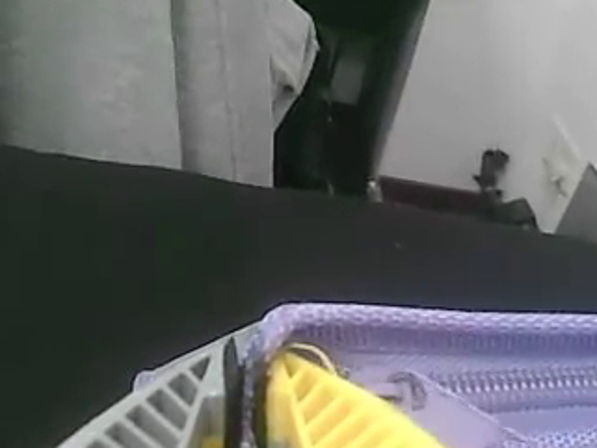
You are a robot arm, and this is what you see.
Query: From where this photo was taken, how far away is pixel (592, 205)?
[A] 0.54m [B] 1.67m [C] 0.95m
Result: [B]
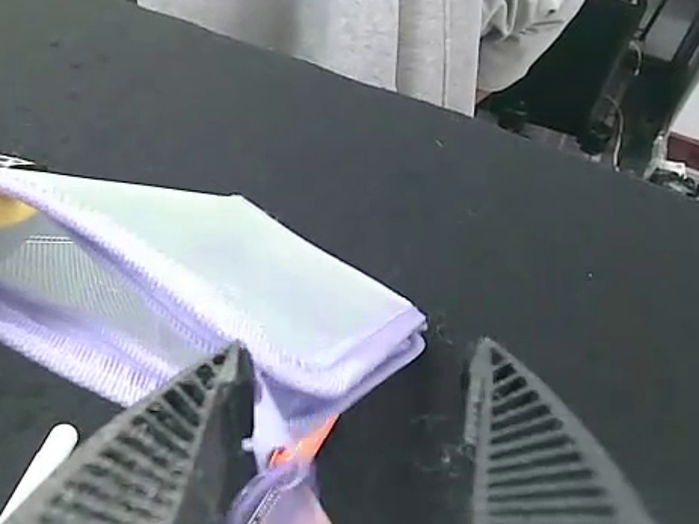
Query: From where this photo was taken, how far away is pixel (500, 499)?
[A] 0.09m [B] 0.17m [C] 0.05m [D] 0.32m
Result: [A]
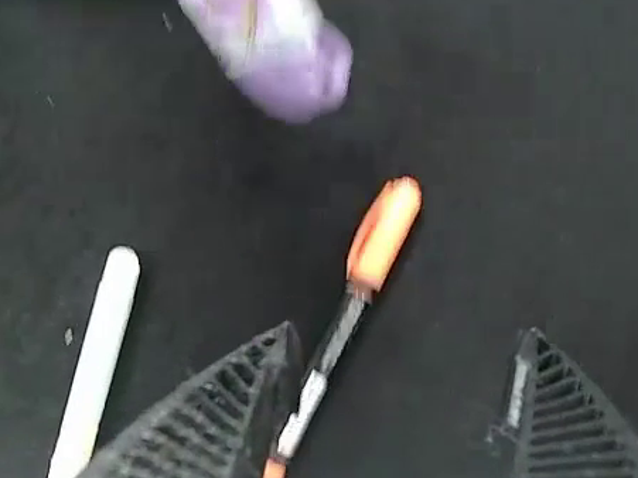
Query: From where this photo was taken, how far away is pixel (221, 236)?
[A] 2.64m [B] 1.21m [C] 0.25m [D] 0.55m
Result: [C]
